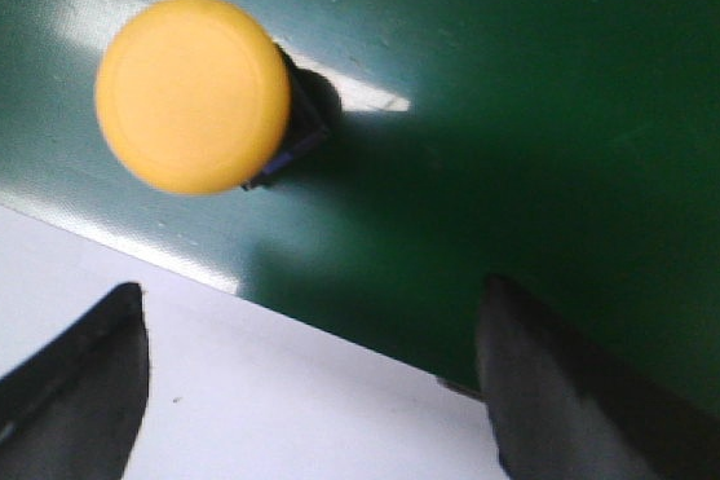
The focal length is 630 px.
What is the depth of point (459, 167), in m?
0.19
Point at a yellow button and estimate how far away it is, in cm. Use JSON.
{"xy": [191, 79], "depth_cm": 11.1}
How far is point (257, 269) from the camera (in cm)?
19.7
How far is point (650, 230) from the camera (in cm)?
18.4
